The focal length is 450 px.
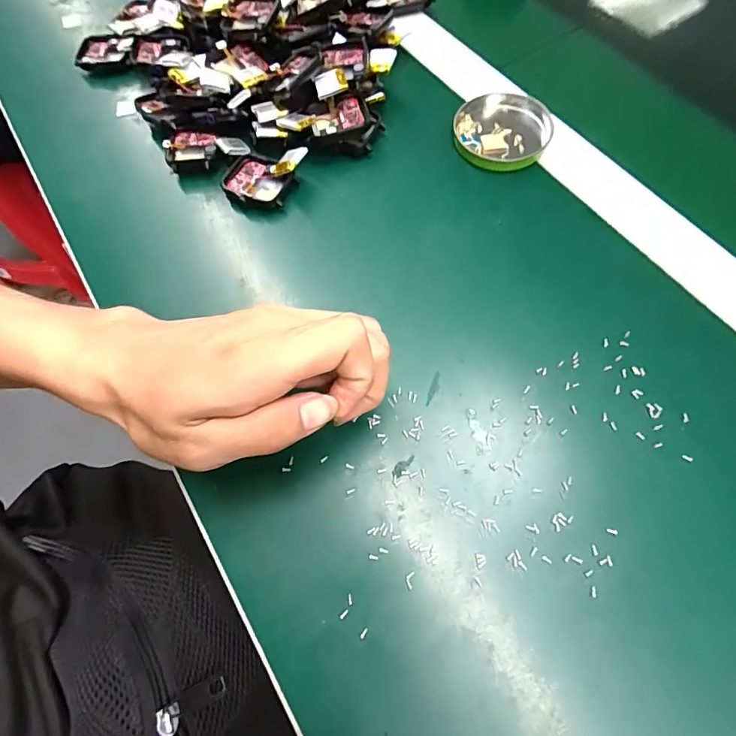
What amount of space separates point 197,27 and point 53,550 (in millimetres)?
377

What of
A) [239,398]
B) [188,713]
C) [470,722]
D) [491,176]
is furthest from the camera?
[491,176]

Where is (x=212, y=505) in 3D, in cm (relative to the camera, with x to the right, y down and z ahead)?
(-8.0, 7.0, 22.9)

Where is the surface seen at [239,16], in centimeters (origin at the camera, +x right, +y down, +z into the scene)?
(-9.4, -25.6, 32.5)

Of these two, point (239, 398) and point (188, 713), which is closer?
point (239, 398)

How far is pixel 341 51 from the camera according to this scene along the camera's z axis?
1.061 feet

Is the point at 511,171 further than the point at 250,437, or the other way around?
the point at 511,171

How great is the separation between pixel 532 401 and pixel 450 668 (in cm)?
13.3

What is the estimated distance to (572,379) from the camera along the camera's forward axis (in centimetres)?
24.3

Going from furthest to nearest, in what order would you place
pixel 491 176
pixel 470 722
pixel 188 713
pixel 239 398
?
pixel 491 176
pixel 188 713
pixel 470 722
pixel 239 398

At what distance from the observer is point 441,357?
0.261 m

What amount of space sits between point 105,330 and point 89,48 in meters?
0.315

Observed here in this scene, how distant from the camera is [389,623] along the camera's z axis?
20.3 cm

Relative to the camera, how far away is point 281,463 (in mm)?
235

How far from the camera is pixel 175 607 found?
0.882 ft

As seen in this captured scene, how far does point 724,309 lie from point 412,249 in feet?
0.602

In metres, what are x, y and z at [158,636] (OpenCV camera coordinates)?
(-0.118, 0.150, 0.250)

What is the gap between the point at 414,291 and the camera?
0.286 m

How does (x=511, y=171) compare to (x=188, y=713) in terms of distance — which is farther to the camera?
(x=511, y=171)

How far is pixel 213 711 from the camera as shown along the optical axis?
249 millimetres

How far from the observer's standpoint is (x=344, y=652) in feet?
0.655

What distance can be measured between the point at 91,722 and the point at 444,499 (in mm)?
218

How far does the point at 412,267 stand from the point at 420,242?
0.061ft
